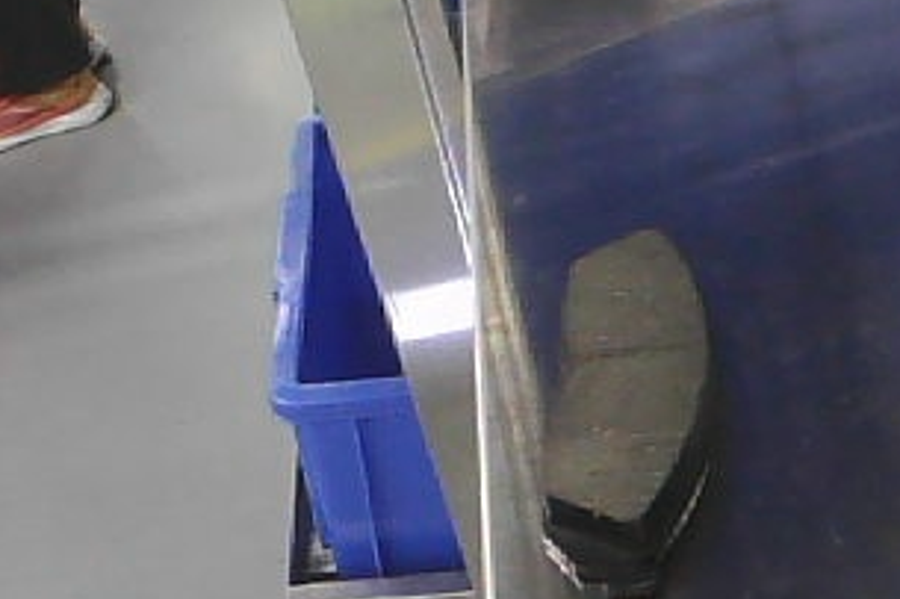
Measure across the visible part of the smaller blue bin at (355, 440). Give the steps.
Physical span: about 25.8 cm
Endpoints: (284, 214), (398, 574)
Apparent span = sqrt((398 - 284)^2 + (574 - 214)^2) = 378 px
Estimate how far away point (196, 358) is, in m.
1.816
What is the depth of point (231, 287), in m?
1.931
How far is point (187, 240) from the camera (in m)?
2.058
